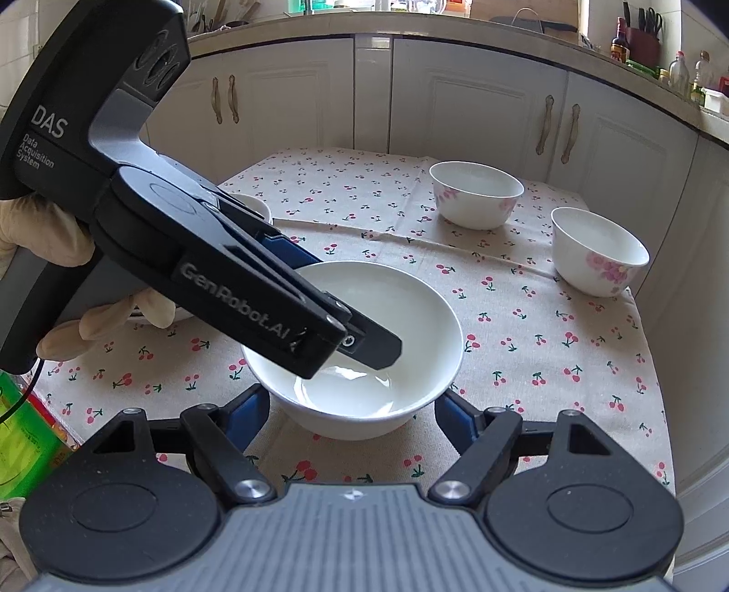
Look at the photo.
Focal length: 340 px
(1) Depth of the plain white bowl near (361, 399) from the viewer? Give it in mm. Roughly is fine.
Solution: 169 millimeters, roughly.
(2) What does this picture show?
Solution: A gripper holds a white bowl over a table with a cherry-print cloth, with more bowls and kitchen cabinets behind, while a gloved hand holds another device at the left.
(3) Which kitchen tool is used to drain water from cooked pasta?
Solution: A colander
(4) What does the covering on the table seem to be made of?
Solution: It seems to be made of fabric.
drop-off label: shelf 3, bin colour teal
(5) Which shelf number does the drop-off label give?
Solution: Shelf 3
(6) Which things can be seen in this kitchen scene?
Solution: Bowls, a patterned tablecloth, grippers, a gloved hand, cabinets, bottles
